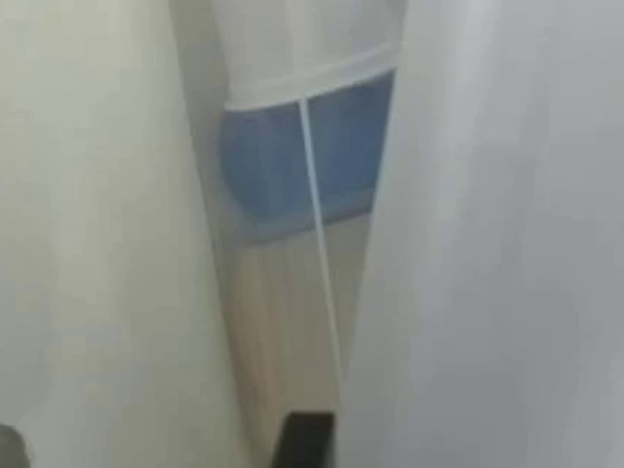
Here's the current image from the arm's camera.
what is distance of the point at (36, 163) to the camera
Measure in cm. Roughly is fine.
Depth: 26 centimeters.

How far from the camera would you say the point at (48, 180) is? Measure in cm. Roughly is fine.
Its depth is about 26 centimeters.

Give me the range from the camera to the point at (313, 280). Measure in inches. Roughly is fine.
Around 12 inches.

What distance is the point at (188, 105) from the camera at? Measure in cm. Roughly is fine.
The camera is 28 centimeters from the point at (188, 105).

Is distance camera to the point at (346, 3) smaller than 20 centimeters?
No.

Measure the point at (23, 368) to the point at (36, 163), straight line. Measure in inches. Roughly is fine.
Close to 2 inches.

